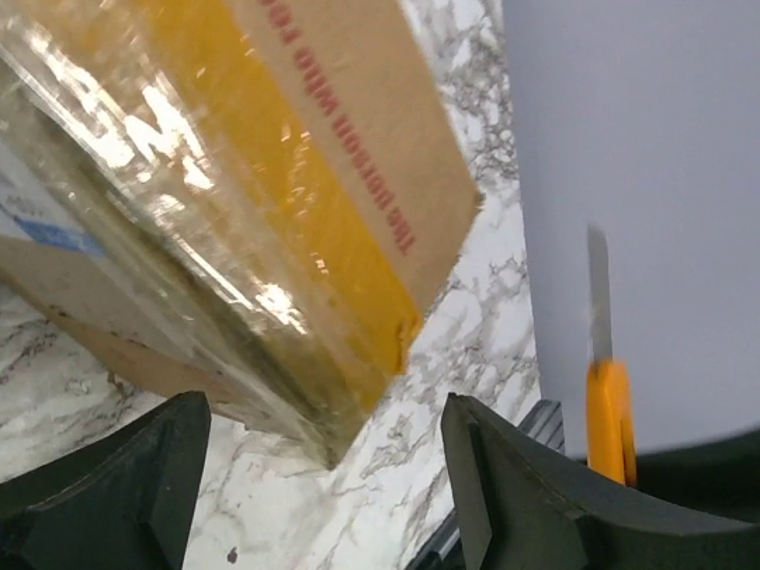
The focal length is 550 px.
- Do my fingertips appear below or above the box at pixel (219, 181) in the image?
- below
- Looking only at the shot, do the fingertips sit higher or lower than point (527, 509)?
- higher
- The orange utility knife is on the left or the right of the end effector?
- right
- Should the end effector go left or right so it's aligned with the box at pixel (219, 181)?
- left
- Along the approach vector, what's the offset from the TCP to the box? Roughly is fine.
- 31 millimetres
